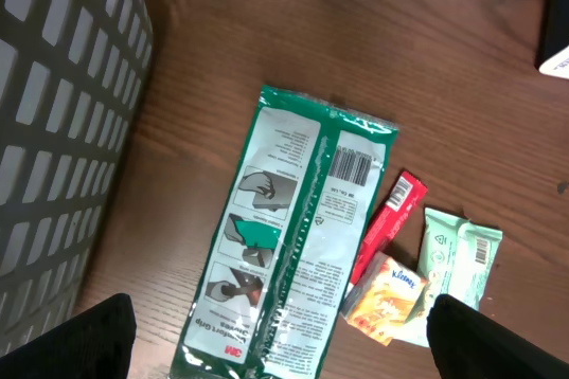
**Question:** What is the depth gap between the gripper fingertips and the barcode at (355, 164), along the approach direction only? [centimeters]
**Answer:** 23.5cm

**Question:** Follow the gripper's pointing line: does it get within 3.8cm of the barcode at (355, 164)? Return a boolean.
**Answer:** False

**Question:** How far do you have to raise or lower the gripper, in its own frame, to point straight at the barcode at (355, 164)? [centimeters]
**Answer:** Down by 5.0cm

